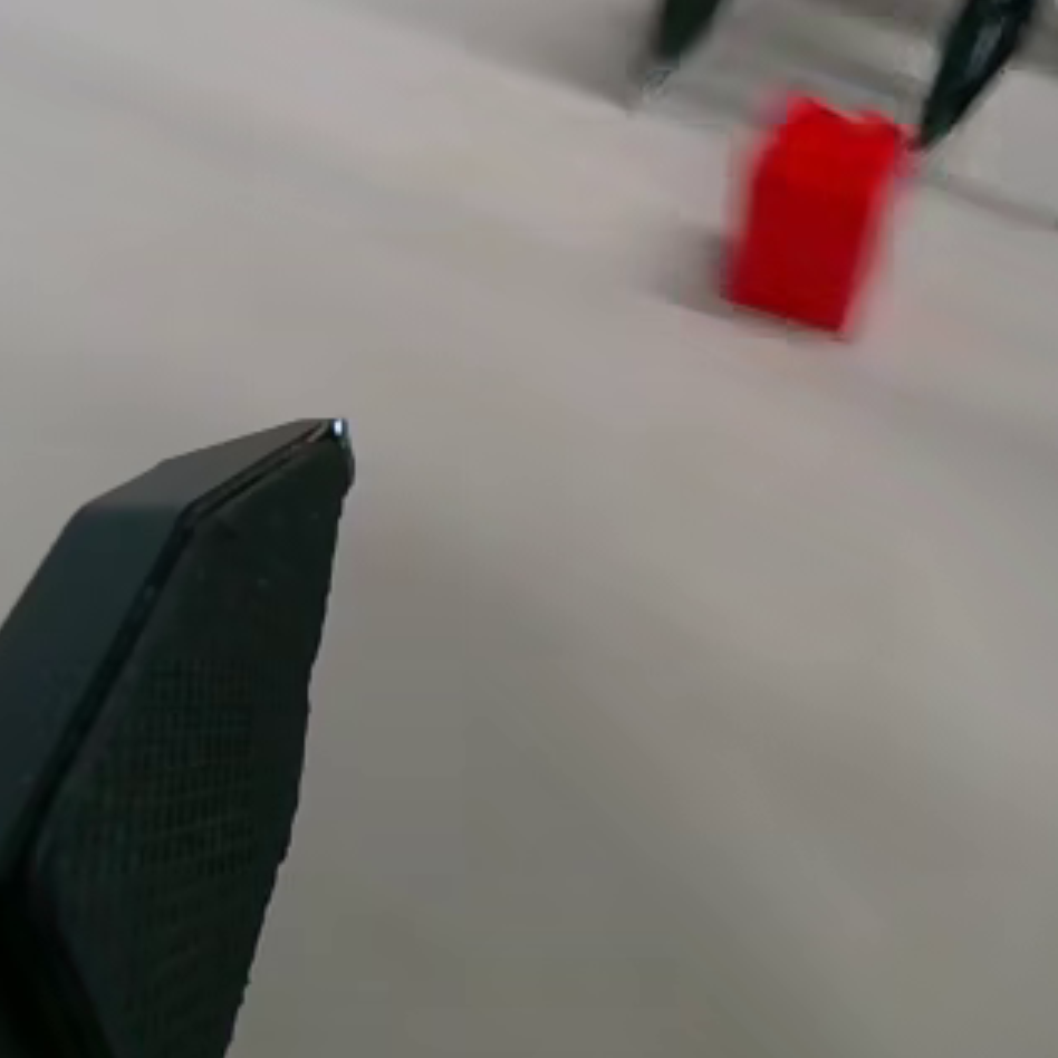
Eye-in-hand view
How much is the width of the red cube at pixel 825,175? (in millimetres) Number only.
29

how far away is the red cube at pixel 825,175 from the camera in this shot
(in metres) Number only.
0.269

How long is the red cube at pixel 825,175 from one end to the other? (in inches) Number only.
1.7

